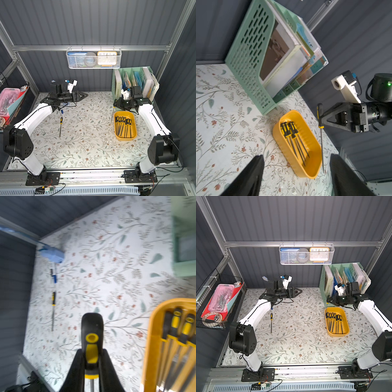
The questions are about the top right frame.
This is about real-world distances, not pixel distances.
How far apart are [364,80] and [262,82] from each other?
20.99 inches

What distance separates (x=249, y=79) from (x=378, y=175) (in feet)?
3.040

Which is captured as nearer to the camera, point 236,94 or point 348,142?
point 236,94

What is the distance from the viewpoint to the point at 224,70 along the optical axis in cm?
42.2

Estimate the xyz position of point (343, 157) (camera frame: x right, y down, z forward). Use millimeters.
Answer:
(324, 364, 716)

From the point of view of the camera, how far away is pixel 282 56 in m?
0.325

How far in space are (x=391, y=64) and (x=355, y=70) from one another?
0.488 feet

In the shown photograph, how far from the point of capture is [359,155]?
0.716 meters

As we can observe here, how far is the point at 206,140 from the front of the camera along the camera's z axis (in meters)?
0.287

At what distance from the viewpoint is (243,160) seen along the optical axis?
322 mm

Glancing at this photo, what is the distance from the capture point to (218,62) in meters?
0.428

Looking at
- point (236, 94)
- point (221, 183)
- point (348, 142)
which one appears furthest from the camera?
point (348, 142)

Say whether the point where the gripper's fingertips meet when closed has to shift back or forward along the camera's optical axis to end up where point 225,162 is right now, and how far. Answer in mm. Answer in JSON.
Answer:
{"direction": "forward", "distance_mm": 196}

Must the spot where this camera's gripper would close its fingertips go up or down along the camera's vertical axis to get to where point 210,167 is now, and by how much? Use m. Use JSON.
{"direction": "down", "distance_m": 0.107}

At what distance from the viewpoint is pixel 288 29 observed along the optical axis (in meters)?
0.310

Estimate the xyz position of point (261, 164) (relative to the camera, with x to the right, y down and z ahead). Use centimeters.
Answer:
(-2.7, 5.1, 9.0)

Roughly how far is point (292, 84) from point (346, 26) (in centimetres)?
39.2

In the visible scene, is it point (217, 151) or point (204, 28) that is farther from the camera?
point (204, 28)

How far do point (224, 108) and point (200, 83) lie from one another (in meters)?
0.100

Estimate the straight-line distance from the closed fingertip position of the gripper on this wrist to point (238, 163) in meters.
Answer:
0.293

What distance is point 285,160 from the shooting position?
1.369 feet

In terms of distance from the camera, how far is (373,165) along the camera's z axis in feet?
2.273

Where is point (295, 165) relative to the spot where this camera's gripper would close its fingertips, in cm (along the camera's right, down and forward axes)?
(0.3, 17.8, 29.9)

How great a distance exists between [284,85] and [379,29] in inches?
20.18

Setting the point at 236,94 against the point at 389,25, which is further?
the point at 389,25

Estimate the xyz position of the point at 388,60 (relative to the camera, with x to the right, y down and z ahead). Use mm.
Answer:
(457, -170, 521)

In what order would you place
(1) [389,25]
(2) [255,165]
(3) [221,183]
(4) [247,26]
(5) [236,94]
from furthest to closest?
1. (1) [389,25]
2. (5) [236,94]
3. (4) [247,26]
4. (3) [221,183]
5. (2) [255,165]
